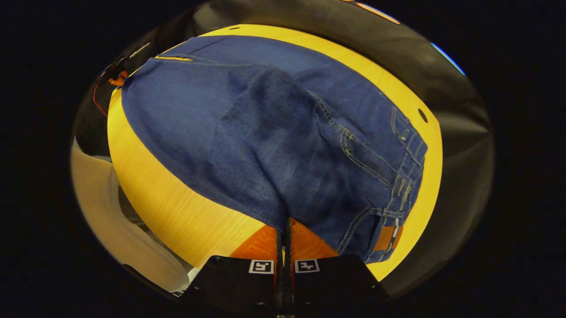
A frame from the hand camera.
The camera depth at the spot at pixel column 194, row 127 is 0.160 meters.
The camera sees the spot at pixel column 232, row 71 at a depth of 0.184 meters.
The depth of the spot at pixel column 353, row 92 is 0.204 meters.
The camera depth at the spot at pixel column 259, row 97 is 0.173 meters.
